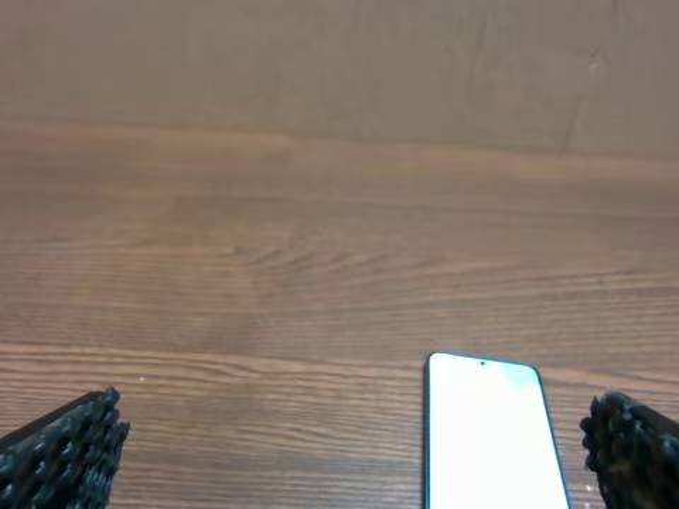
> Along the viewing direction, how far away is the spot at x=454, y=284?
0.388 m
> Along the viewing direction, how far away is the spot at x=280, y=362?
0.311 m
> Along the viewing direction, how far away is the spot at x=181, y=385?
0.292 m
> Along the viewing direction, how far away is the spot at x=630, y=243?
0.454 m
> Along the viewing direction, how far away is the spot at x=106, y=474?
0.089 m
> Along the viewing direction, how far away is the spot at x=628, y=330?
0.357 m
